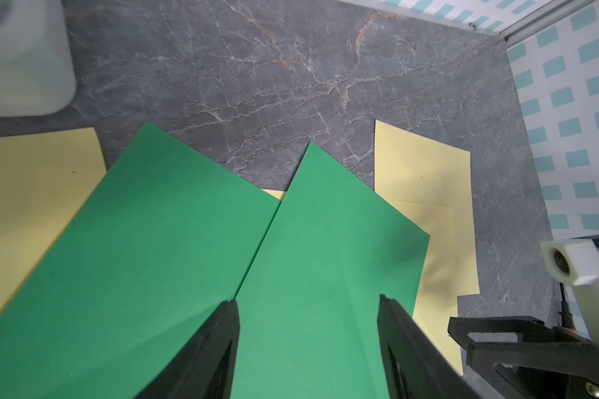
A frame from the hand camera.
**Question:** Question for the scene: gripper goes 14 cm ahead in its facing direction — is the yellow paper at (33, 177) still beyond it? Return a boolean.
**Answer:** False

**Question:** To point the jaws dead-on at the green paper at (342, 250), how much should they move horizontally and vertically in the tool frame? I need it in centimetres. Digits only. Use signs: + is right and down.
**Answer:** 3.7, 7.0

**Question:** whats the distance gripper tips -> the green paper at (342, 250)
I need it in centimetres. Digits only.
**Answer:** 14.0

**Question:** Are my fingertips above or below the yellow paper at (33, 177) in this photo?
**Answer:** Below

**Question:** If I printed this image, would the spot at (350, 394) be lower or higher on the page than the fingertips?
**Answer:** Lower

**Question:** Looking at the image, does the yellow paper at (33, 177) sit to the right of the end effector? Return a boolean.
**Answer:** False

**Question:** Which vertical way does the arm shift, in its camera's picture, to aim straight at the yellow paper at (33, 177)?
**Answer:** up

